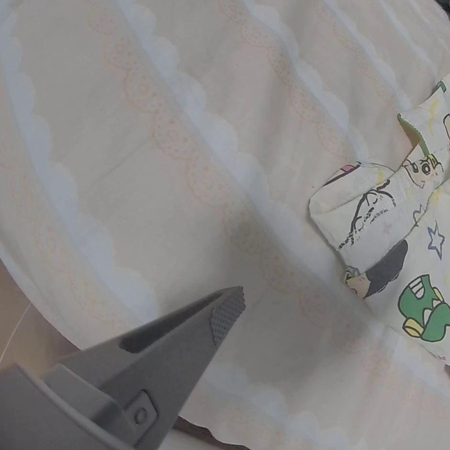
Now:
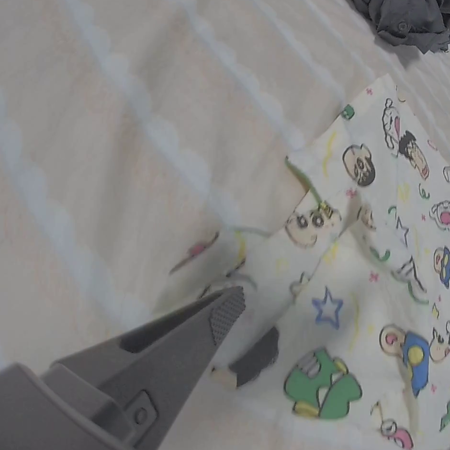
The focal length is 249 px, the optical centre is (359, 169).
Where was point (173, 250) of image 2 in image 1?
[320, 170]
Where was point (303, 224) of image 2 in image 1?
[415, 170]
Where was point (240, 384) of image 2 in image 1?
[370, 291]
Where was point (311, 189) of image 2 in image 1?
[420, 143]
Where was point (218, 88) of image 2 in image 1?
[347, 49]
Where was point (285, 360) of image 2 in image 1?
[404, 278]
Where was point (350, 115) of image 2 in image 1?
[444, 90]
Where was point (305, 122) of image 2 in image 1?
[411, 89]
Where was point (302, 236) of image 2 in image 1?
[416, 178]
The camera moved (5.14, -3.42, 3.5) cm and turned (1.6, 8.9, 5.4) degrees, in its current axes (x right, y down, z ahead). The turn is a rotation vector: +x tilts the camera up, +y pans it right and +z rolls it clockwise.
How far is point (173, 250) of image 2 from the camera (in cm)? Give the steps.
In image 1: (320, 170)
Lens distortion: too large to triangulate
Depth ≈ 10.7 cm
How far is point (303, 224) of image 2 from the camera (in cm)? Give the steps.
In image 1: (415, 170)
Lens distortion: small
With the camera's turn undone = (415, 170) rotated by (-1.6, -8.9, -5.4) degrees = (376, 173)
Parallax in x = 376 - 303 = 73 px
Pixels from centre = 376 - 359 = 17 px
Depth = (focal length × move right - pixels from centre × move ahead) / parallax = (249 × 5.14 - 17 × 3.5) / 73 = (1279.86 - 59.5) / 73 = 1220.36 / 73 = 16.7 cm
